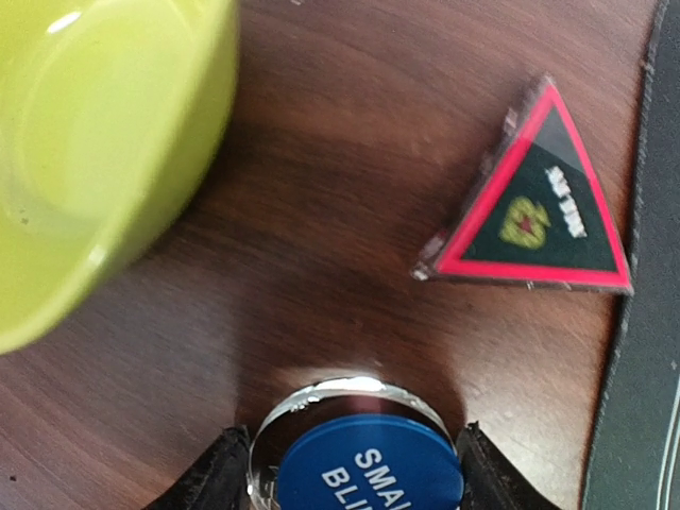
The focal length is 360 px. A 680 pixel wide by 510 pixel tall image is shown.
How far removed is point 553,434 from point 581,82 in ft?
0.373

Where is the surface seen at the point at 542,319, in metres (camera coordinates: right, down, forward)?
(0.055, 0.015, 0.092)

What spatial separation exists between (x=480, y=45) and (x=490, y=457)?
11.1cm

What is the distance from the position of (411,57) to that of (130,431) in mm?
144

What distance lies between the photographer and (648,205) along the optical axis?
0.087 meters

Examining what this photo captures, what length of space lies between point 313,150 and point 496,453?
89mm

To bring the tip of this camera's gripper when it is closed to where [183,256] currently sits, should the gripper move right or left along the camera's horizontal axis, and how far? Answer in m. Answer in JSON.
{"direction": "left", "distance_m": 0.046}

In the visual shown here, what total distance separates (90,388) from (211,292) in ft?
0.196

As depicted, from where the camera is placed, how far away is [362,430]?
0.079 meters

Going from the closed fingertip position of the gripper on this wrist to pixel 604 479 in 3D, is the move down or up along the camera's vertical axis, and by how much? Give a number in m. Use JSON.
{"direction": "down", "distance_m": 0.029}

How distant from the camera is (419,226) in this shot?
0.090 m

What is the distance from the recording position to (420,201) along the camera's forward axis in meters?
0.089

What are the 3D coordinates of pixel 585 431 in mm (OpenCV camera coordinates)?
(81, 57, 96)

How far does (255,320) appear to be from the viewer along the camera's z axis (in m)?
0.091

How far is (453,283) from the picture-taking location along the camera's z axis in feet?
0.300

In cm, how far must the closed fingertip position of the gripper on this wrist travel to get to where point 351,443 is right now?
1.8

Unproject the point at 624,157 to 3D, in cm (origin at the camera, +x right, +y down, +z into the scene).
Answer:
(8.8, -3.5, 8.9)

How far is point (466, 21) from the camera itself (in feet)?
0.280

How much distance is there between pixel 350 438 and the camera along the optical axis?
7.8 cm

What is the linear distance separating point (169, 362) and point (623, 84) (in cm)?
17.1

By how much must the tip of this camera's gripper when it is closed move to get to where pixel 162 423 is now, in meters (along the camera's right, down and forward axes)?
(-0.060, -0.003, 0.000)

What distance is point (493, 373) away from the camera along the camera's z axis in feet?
0.306
